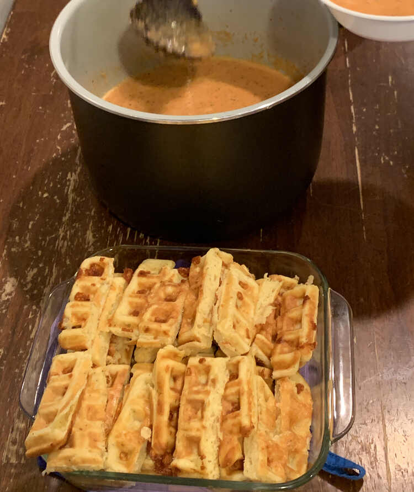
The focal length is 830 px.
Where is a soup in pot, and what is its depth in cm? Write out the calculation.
Pixel: (199, 86)
Edge pixels: (105, 94), (293, 79)
Apparent size = √((293 − 105)² + (94 − 79)²) = 189 px
Physical size ≈ 17.9 cm
Depth = focal length × physical size ÷ apparent size = 830 × 17.9 ÷ 189 = 78.6 cm
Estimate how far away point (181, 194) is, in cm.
65.7
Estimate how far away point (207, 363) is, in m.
0.588
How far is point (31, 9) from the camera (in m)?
1.009
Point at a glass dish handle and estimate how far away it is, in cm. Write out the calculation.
Pixel: (341, 366)
Edge pixels: (339, 294), (341, 437)
Apparent size = √((341 − 339)² + (437 − 294)²) = 143 px
Physical size ≈ 10.8 cm
Depth = focal length × physical size ÷ apparent size = 830 × 10.8 ÷ 143 = 62.7 cm
